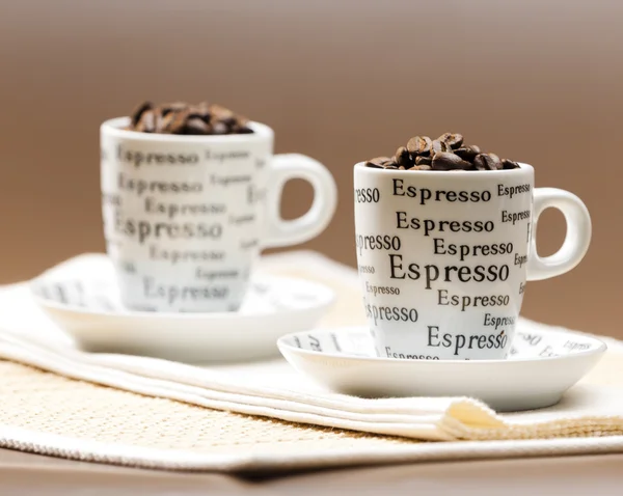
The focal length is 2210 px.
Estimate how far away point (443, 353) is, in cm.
78.6
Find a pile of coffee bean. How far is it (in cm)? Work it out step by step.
Position in the image: (441, 156)
Edges: (366, 162), (518, 164)
Size in the image = √((518 − 366)² + (164 − 162)²) = 152 px
Real size ≈ 5.4 cm
Depth = focal length × real size ÷ size in the image = 2210 × 5.4 ÷ 152 = 78.5 cm
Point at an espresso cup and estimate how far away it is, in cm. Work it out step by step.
Position in the image: (454, 256)
Edges: (364, 294), (583, 204)
Size in the image = √((583 − 364)² + (294 − 204)²) = 237 px
Real size ≈ 8.3 cm
Depth = focal length × real size ÷ size in the image = 2210 × 8.3 ÷ 237 = 77.4 cm
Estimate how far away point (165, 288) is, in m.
0.919
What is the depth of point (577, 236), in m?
0.812
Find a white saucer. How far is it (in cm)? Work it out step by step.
Position in the image: (449, 379)
Edges: (280, 351), (589, 369)
Size in the image = √((589 − 280)² + (369 − 351)²) = 310 px
Real size ≈ 10.7 cm
Depth = focal length × real size ÷ size in the image = 2210 × 10.7 ÷ 310 = 76.3 cm
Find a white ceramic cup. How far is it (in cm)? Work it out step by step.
Position in the image: (199, 213)
Edges: (104, 231), (334, 186)
Size in the image = √((334 − 104)² + (231 − 186)²) = 234 px
Real size ≈ 9.8 cm
Depth = focal length × real size ÷ size in the image = 2210 × 9.8 ÷ 234 = 92.6 cm
